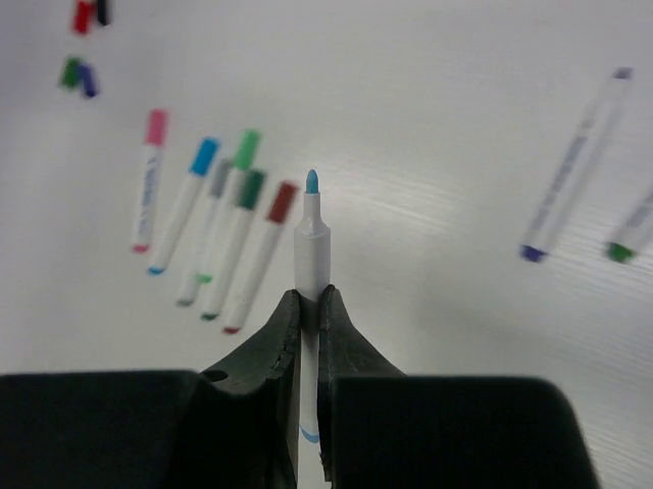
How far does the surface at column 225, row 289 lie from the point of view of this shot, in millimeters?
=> Approx. 310 millimeters
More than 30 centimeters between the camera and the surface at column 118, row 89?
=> Yes
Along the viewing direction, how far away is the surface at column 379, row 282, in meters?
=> Approx. 0.263 meters
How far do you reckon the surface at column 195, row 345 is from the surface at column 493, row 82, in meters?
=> Approx. 0.282 meters
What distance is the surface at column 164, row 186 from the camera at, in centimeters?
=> Approx. 33.6 centimeters
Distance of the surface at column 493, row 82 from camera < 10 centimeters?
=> No
